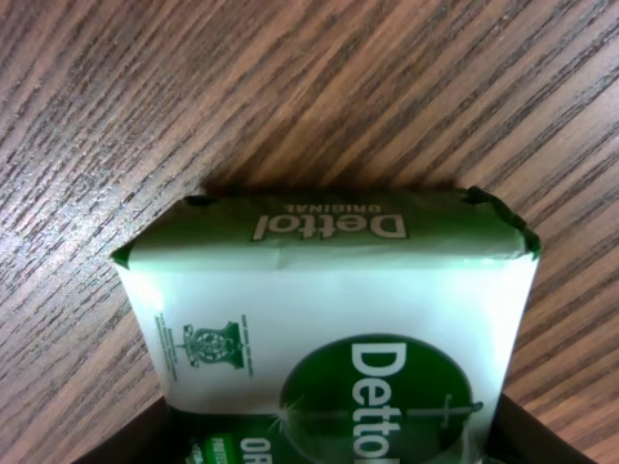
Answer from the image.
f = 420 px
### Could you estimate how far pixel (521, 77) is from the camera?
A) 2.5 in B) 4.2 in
A) 2.5 in

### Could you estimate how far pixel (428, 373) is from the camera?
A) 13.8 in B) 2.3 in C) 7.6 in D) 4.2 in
B) 2.3 in

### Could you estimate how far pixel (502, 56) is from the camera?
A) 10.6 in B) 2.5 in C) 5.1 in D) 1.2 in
B) 2.5 in

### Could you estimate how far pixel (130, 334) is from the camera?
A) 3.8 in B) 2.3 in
A) 3.8 in

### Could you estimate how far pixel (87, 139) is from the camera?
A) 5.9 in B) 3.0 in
B) 3.0 in

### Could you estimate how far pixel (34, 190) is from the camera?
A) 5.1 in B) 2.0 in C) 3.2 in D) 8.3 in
C) 3.2 in

